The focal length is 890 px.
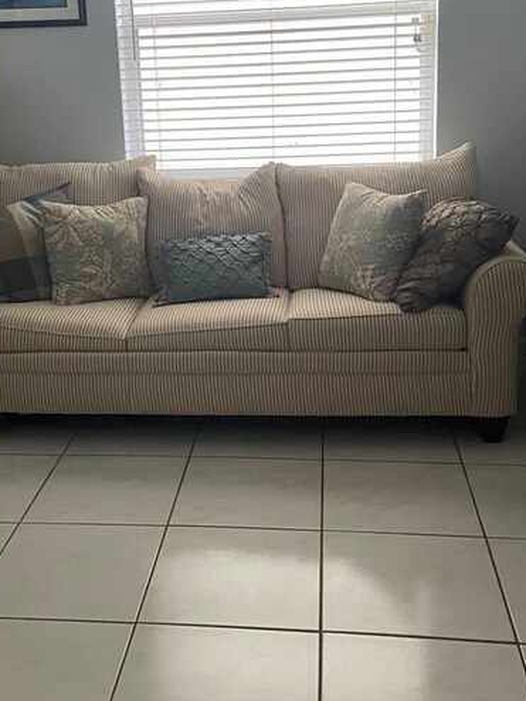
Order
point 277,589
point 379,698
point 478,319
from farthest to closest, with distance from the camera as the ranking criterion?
point 478,319 > point 277,589 > point 379,698

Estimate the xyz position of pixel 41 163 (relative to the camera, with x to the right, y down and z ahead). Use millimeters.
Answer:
(-1001, -845, 3929)

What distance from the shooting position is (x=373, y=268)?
10.6 feet

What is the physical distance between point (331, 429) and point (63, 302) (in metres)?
1.11

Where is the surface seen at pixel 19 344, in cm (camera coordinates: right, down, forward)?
(-88, -2, 319)

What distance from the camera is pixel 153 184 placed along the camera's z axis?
3.61m

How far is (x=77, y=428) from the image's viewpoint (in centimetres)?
342

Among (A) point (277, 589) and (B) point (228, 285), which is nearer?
(A) point (277, 589)

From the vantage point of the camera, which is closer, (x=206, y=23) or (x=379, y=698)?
(x=379, y=698)

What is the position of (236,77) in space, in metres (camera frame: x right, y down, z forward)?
(-0.12, -1.21, 3.86)

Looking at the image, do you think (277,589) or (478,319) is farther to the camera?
(478,319)

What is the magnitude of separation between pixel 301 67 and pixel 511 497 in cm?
203

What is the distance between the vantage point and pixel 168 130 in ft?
13.0

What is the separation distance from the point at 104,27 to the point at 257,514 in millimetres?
2259

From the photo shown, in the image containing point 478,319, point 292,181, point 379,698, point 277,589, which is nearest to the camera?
point 379,698

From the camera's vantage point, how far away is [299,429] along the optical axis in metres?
3.35

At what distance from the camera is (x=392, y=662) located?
2.16 meters

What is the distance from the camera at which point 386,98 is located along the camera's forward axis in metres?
3.85

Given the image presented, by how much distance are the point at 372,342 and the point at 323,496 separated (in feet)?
1.86

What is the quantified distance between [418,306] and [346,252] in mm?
387

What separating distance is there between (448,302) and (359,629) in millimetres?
1311

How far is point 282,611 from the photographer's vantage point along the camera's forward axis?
2343 mm

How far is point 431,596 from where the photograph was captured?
7.86 ft
